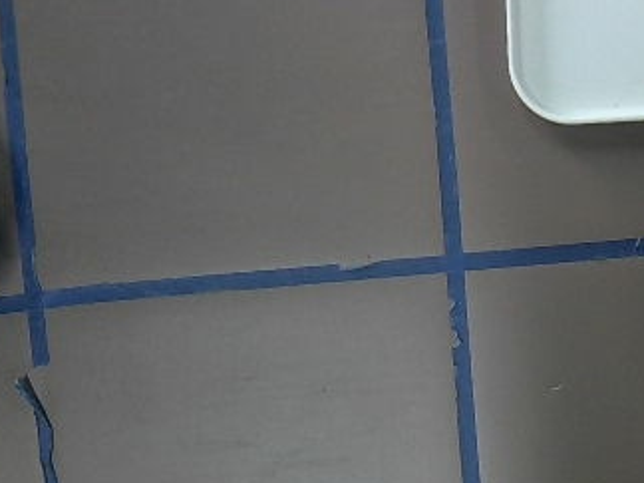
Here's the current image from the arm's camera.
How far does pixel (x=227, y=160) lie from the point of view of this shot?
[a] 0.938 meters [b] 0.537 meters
[b]
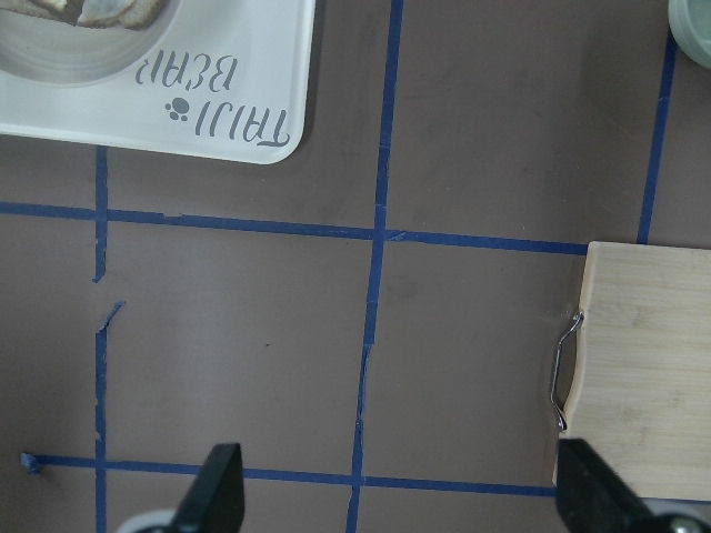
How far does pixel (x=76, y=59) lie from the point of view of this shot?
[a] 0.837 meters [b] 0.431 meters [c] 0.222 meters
[b]
